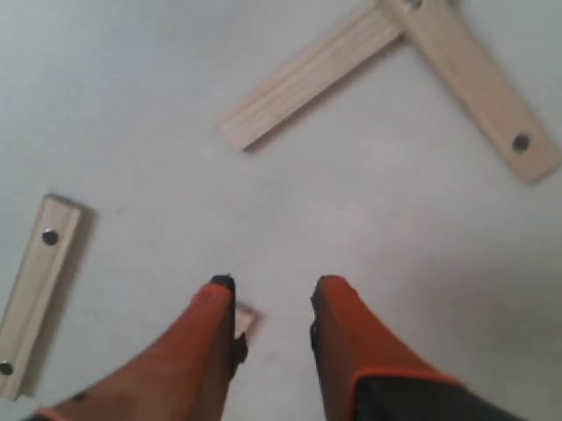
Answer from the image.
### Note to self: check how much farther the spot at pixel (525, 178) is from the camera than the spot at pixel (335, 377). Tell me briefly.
The gap is 9.1 cm.

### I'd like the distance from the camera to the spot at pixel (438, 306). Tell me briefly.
Looks like 20.6 cm.

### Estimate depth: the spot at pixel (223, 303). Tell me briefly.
That's 9.7 cm.

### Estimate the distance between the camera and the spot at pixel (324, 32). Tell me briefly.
Approximately 18.1 cm.

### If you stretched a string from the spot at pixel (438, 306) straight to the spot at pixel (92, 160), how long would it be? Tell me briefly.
Around 17.3 cm.

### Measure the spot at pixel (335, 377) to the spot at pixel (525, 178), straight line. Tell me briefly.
Looks like 13.7 cm.

